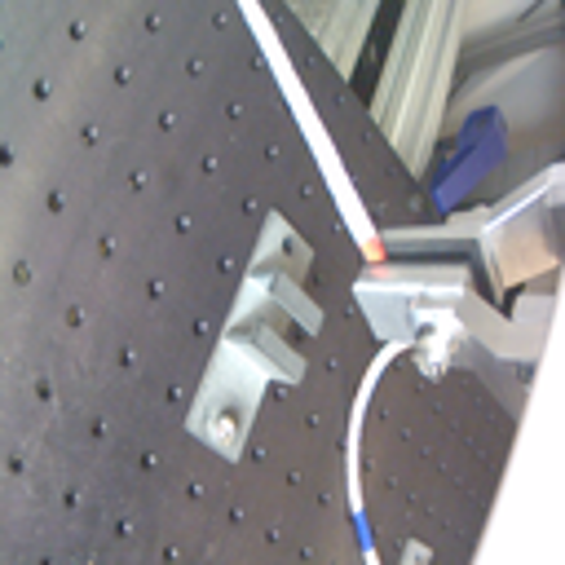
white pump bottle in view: no
